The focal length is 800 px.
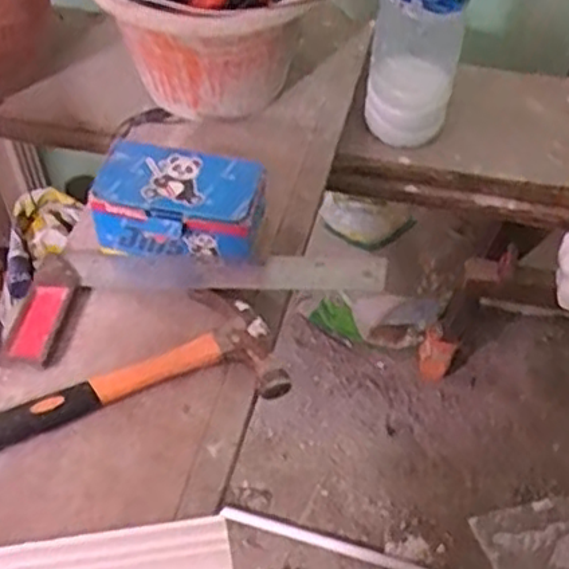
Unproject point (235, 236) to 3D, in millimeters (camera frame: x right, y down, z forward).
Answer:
(-40, -39, 652)

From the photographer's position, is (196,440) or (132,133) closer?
(196,440)

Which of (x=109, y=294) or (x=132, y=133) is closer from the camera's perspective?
(x=109, y=294)

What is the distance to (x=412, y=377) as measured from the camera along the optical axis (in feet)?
5.208

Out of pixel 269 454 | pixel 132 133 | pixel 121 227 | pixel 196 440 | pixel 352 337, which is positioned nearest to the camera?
pixel 196 440

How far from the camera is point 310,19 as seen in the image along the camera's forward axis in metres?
0.929

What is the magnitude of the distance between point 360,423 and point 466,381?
24.5 cm

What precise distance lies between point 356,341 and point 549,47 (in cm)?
68.3

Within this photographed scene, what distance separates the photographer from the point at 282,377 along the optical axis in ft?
2.069

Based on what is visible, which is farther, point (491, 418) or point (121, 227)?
point (491, 418)

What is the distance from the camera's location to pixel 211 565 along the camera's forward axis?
1.744 ft

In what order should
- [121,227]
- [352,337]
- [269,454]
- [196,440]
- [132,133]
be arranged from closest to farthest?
1. [196,440]
2. [121,227]
3. [132,133]
4. [269,454]
5. [352,337]

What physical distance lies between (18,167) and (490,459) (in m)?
1.010

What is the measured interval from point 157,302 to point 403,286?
94.3cm

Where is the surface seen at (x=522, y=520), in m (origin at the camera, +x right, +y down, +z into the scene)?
(0.419, 0.414, 1.415)

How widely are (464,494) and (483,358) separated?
0.319 metres

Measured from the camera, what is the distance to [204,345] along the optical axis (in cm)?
64.2

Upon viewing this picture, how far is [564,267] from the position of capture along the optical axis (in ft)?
2.713

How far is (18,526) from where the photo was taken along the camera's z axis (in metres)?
0.558

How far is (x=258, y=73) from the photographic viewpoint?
786 millimetres

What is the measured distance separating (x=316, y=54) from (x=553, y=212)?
12.30 inches

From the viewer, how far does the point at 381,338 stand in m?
1.619

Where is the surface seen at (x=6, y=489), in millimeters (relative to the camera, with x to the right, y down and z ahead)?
(-200, 147, 578)
